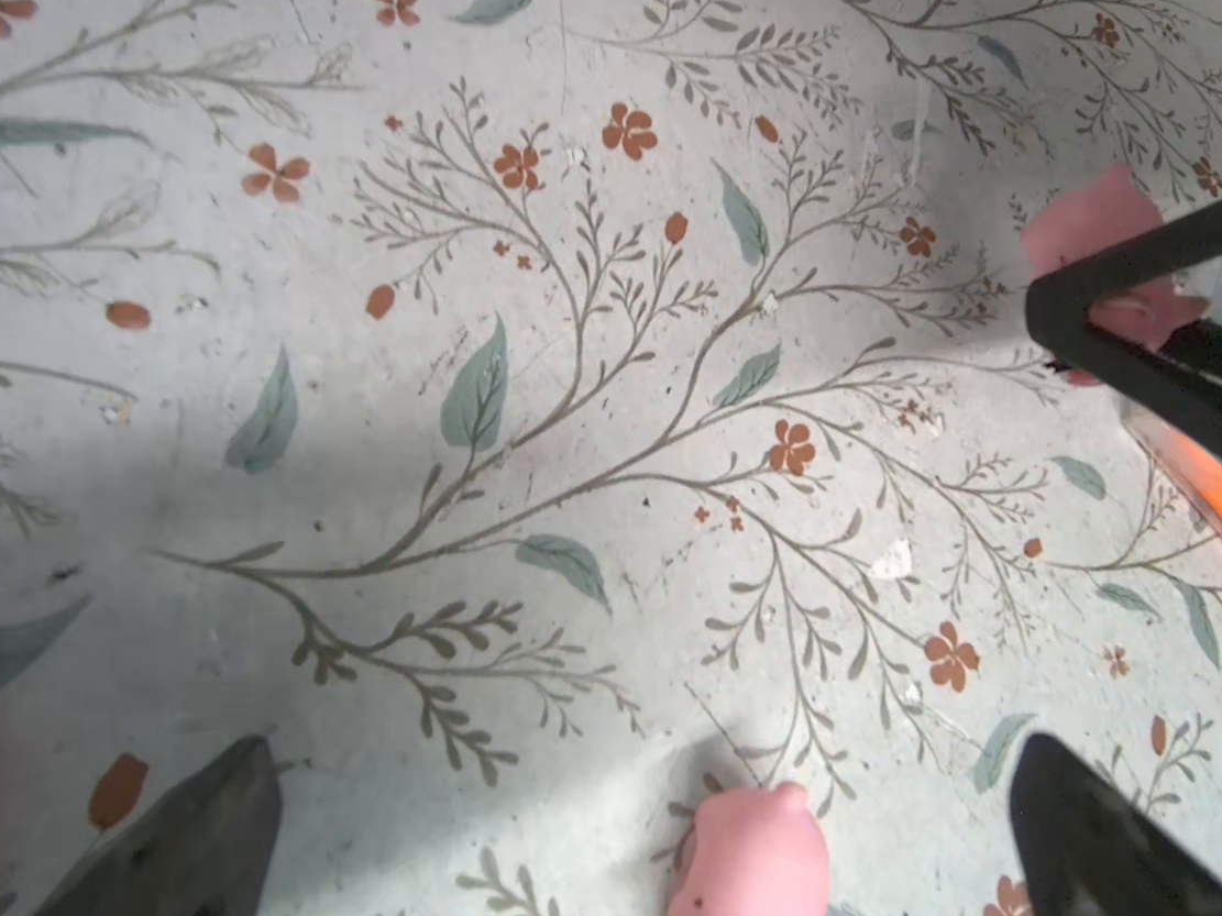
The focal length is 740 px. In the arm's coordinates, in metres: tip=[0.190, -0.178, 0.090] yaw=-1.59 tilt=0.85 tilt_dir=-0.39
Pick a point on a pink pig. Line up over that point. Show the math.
Pink pig: pixel (748, 903)
Spot straight below the gripper: (501, 711)
Gap right in the picture ~ 0.048 m
Gap up in the picture ~ -0.034 m
Picture right, in the arm's axes = (cos(yaw), sin(yaw)) = (cos(-1.59), sin(-1.59)) = (-0.019, -1.000)
Picture up, in the arm's axes = (-sin(yaw), cos(yaw)) = (1.000, -0.019)
Move = gap right * picture right + gap up * picture up = 0.048 * (-0.019, -1.000) + (-0.034) * (1.000, -0.019) = (-0.035, -0.047) m
Target = tip + move = (0.190, -0.178) + (-0.035, -0.047) = (0.155, -0.225) m
Distance to move = sqrt((-0.035)**2 + (-0.047)**2) = 0.059 m
Lined up before the move (within 0.02 m)? 0.059 >= 0.02, so no
